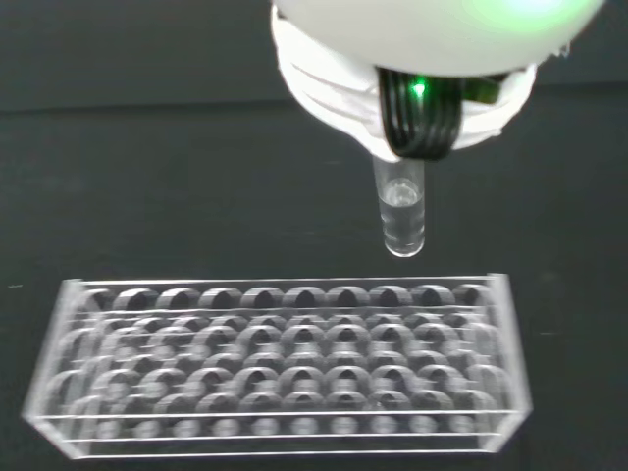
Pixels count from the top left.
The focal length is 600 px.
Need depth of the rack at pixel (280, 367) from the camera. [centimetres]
About 44.3cm

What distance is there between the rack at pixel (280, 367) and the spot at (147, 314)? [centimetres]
About 11.4cm

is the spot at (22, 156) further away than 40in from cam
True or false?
False

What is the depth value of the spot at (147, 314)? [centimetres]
About 46.9cm

